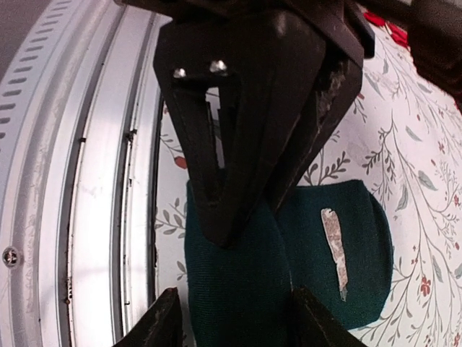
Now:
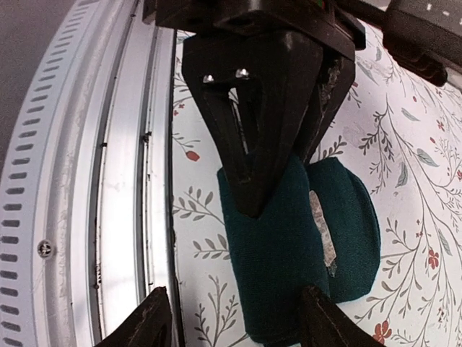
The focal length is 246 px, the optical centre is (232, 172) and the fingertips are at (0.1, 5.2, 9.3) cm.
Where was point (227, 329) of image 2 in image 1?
out of view
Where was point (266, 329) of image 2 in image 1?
out of view
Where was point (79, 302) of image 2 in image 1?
[48, 319]
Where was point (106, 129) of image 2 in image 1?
[87, 121]
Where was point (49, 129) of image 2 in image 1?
[24, 118]
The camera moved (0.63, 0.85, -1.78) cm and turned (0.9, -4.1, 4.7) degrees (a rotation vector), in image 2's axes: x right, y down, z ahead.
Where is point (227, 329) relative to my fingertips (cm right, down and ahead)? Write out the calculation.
In image 1: out of view, so can't triangulate
Depth ~ 11.1 cm
Right of the camera ~ -0.2 cm
Down from the camera ~ 8.2 cm
Offset = (right, down, depth) - fingertips = (-0.2, 8.2, 11.1) - (0.1, 5.2, 9.3) = (-0.3, 3.0, 1.8) cm
Would closing now pinch that exact spot? no
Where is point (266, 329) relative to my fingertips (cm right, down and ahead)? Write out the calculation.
In image 1: out of view, so can't triangulate
Depth ~ 9.1 cm
Right of the camera ~ 1.5 cm
Down from the camera ~ 6.8 cm
Offset = (right, down, depth) - fingertips = (1.5, 6.8, 9.1) - (0.1, 5.2, 9.3) = (1.4, 1.6, -0.2) cm
Would closing now pinch that exact spot? maybe
